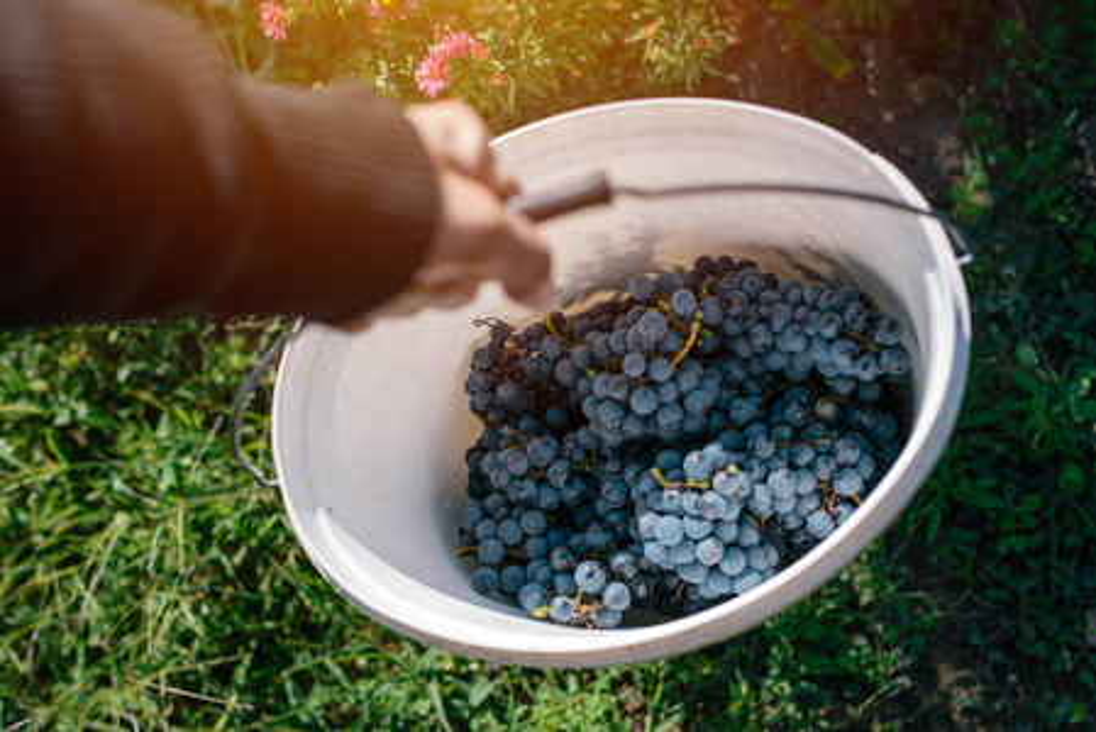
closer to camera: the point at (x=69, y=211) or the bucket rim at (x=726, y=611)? the point at (x=69, y=211)
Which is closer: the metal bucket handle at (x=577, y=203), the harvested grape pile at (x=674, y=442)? the metal bucket handle
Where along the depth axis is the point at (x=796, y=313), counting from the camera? 67.2 cm
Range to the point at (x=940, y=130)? 86.9 cm
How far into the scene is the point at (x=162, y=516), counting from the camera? 90.3 cm
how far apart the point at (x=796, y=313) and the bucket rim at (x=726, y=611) 17.4 cm
